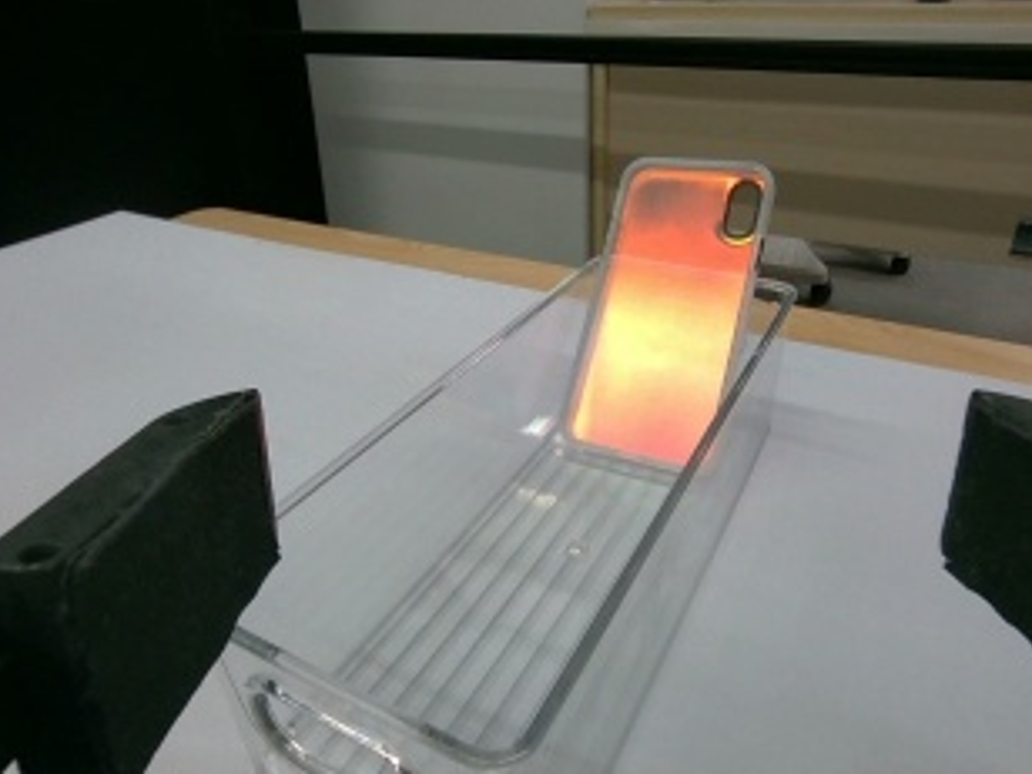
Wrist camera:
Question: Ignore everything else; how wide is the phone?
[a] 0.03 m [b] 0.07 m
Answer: [b] 0.07 m

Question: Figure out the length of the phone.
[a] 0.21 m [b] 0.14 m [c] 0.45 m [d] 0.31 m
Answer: [b] 0.14 m

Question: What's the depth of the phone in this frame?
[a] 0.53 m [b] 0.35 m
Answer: [b] 0.35 m

